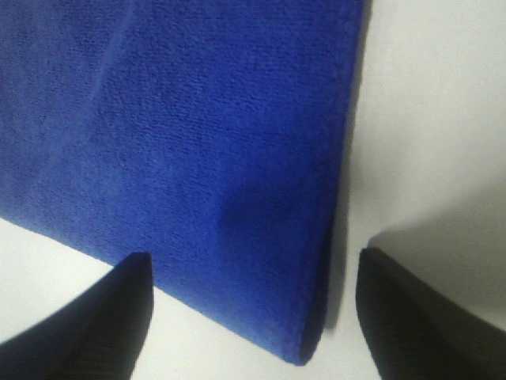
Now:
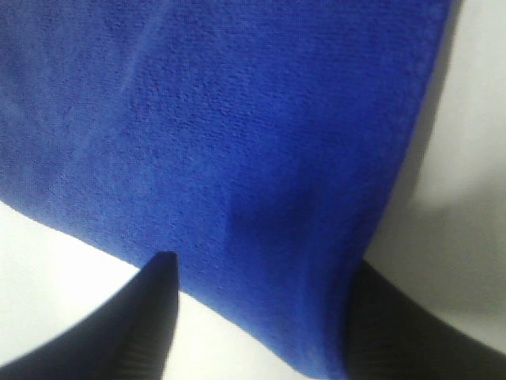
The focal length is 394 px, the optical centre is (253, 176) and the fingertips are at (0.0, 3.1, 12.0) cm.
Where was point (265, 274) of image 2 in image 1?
[221, 263]
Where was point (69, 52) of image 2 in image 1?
[44, 66]
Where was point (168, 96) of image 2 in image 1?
[131, 104]
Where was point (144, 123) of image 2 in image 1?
[111, 128]
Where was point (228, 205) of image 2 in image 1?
[189, 202]
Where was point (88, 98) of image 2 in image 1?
[61, 107]
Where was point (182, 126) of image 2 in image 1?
[145, 131]
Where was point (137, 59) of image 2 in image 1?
[103, 71]
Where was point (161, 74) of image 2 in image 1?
[124, 84]
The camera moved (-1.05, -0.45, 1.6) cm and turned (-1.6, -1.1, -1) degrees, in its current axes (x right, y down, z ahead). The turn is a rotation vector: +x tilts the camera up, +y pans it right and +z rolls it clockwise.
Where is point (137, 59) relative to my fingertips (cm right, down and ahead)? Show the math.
Same point in image 1: (103, 71)
Lens distortion: small, but the parallax is too slight for a reliable depth
Depth by eye ≈ 13.8 cm
Right of the camera = (x − centre x) × depth / focal length = (137 − 253) × 13.8 / 394 = -4.1 cm
Down from the camera = (y − centre y) × depth / focal length = (59 − 176) × 13.8 / 394 = -4.1 cm
Offset = (right, down, depth) − fingertips = (-4.1, -4.1, 13.8) − (0.0, 3.1, 12.0) = (-4.1, -7.2, 1.8) cm
Would closing now pinch that exact spot? no
